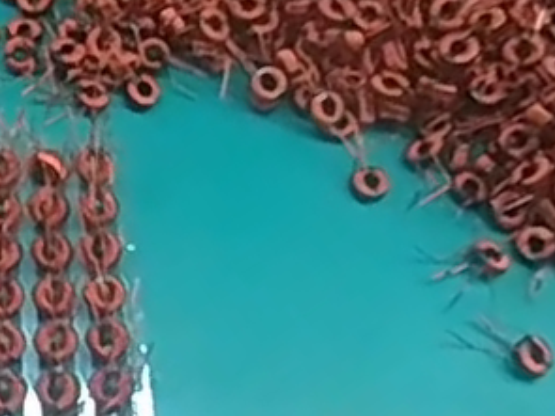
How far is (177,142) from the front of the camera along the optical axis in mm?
806

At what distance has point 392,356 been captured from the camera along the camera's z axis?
752 millimetres

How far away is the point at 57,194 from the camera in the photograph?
0.754m

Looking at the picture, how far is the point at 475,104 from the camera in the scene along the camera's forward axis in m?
0.844

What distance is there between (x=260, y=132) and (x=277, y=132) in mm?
13

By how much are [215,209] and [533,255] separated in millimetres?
225

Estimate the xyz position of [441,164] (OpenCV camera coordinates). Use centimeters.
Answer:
(11.8, -3.2, 84.8)

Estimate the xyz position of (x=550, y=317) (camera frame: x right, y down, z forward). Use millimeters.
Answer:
(183, 75, 795)

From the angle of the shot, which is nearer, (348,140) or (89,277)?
(89,277)

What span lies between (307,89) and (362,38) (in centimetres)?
5.3

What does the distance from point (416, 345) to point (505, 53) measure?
0.738ft

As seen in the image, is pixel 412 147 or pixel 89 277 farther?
pixel 412 147

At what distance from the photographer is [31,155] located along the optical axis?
30.08 inches

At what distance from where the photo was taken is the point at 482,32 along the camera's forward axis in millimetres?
822

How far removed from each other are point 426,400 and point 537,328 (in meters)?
0.102

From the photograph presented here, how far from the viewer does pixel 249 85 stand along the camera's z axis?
842mm

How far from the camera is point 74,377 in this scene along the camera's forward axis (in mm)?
694

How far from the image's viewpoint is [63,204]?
2.467ft

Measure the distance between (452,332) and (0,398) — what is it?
1.011 feet

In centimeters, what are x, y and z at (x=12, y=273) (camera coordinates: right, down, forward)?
(-17.6, 4.4, 72.0)
